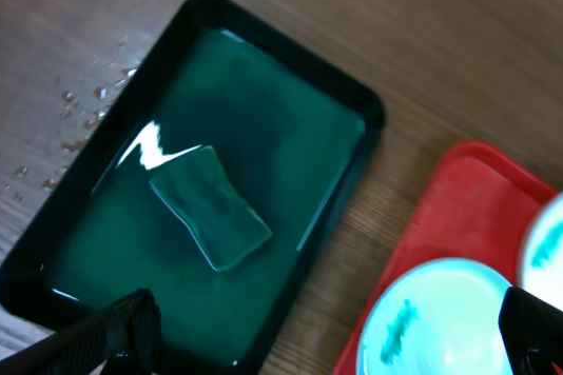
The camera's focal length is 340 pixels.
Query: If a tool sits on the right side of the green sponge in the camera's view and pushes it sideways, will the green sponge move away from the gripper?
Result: Yes
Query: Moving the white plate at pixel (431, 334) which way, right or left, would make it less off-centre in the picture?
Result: Left
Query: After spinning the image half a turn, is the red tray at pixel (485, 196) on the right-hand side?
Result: No
